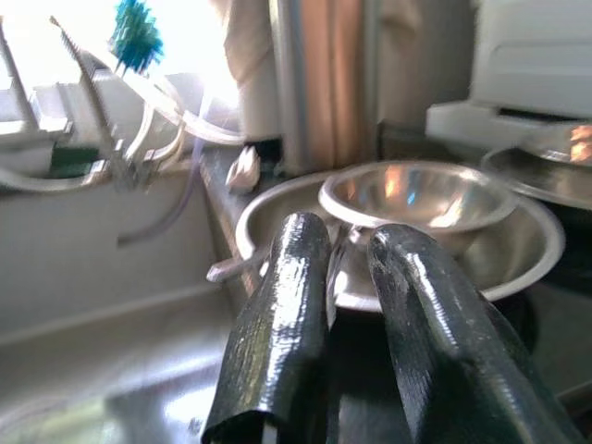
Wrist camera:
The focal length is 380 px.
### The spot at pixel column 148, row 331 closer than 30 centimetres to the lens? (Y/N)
N

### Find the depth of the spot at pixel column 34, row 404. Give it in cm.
46.7

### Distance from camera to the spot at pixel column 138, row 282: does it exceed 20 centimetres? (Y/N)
Y

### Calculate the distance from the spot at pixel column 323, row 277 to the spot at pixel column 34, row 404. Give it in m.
0.566

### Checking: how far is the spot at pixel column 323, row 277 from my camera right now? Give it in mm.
74

